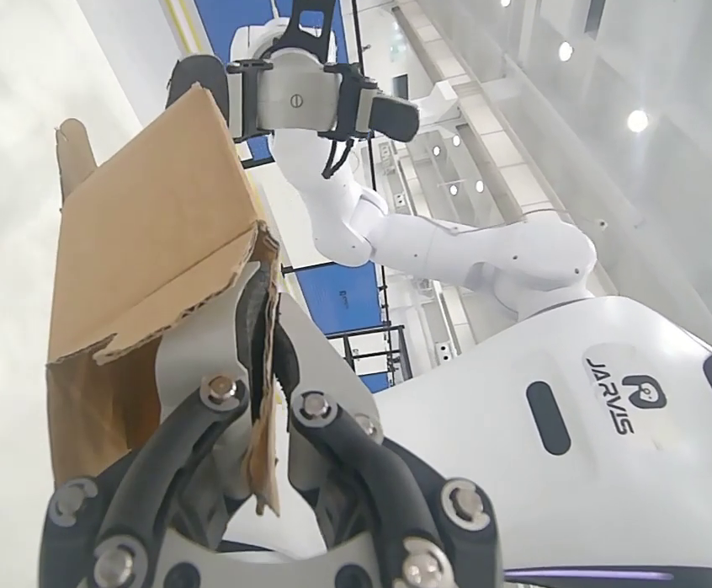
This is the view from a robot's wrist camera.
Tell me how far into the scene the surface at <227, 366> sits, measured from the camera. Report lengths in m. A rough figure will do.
0.1 m
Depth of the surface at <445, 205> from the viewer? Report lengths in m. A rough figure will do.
6.3 m
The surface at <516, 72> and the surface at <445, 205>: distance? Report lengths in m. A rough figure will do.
1.9 m
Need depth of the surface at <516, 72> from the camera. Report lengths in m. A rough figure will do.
5.6 m
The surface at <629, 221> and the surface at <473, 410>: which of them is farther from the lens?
The surface at <629, 221>
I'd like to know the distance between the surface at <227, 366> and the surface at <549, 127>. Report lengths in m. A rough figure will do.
6.1 m
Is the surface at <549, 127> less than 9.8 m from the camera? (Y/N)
Y
